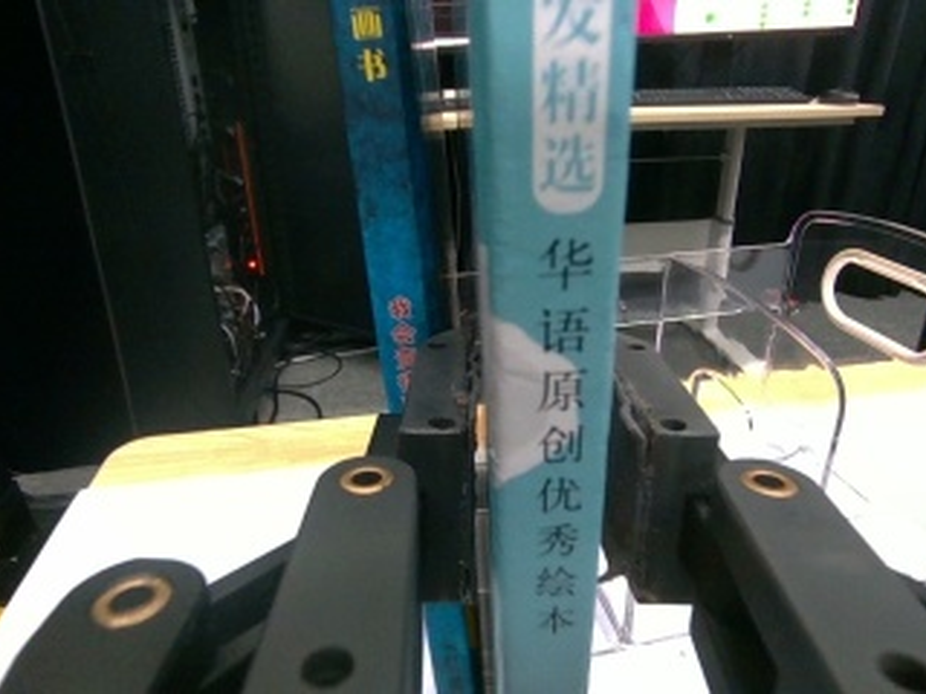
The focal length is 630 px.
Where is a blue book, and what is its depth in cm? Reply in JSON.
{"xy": [551, 47], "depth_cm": 5.3}
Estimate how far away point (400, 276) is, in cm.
10.5
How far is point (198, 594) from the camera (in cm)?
5.7
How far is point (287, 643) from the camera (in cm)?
5.0
